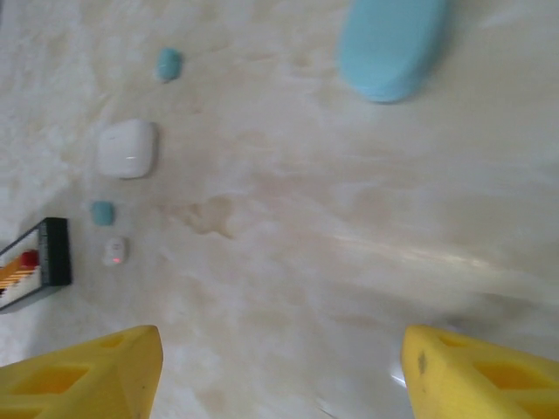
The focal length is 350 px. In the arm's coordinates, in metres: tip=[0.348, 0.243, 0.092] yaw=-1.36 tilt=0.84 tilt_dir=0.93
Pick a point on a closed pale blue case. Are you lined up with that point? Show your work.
Closed pale blue case: at (393, 44)
Where the gripper would land if lowered vertically: (382, 310)
Error right in the image ≈ 0.020 m
Error up in the image ≈ 0.110 m
Image right, in the arm's axes = (cos(yaw), sin(yaw)) = (cos(-1.36), sin(-1.36)) = (0.209, -0.978)
Image up, in the arm's axes = (-sin(yaw), cos(yaw)) = (0.978, 0.209)
Move = error right * image right + error up * image up = 0.020 * (0.209, -0.978) + 0.110 * (0.978, 0.209) = (0.112, 0.003) m
New position = tip + move = (0.348, 0.243) + (0.112, 0.003) = (0.460, 0.246) m
Length of the move = sqrt(0.112^2 + 0.003^2) = 0.112 m
Lined up (within 0.02 m)? 0.112 >= 0.02, so no
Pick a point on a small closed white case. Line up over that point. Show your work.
Small closed white case: at (127, 147)
Where the gripper would land if lowered vertically: (382, 310)
Error right in the image ≈ -0.179 m
Error up in the image ≈ 0.107 m
Image right, in the arm's axes = (cos(yaw), sin(yaw)) = (cos(-1.36), sin(-1.36)) = (0.209, -0.978)
Image up, in the arm's axes = (-sin(yaw), cos(yaw)) = (0.978, 0.209)
Move = error right * image right + error up * image up = -0.179 * (0.209, -0.978) + 0.107 * (0.978, 0.209) = (0.067, 0.197) m
New position = tip + move = (0.348, 0.243) + (0.067, 0.197) = (0.415, 0.440) m
Length of the move = sqrt(0.067^2 + 0.197^2) = 0.208 m
Lined up before the move (within 0.02 m)? 0.208 >= 0.02, so no
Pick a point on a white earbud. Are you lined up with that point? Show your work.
White earbud: at (115, 251)
Where the gripper would land if lowered vertically: (382, 310)
Error right in the image ≈ -0.205 m
Error up in the image ≈ 0.031 m
Image right, in the arm's axes = (cos(yaw), sin(yaw)) = (cos(-1.36), sin(-1.36)) = (0.209, -0.978)
Image up, in the arm's axes = (-sin(yaw), cos(yaw)) = (0.978, 0.209)
Move = error right * image right + error up * image up = -0.205 * (0.209, -0.978) + 0.031 * (0.978, 0.209) = (-0.013, 0.207) m
New position = tip + move = (0.348, 0.243) + (-0.013, 0.207) = (0.335, 0.450) m
Length of the move = sqrt((-0.013)^2 + 0.207^2) = 0.207 m
Lined up (within 0.02 m)? 0.207 >= 0.02, so no
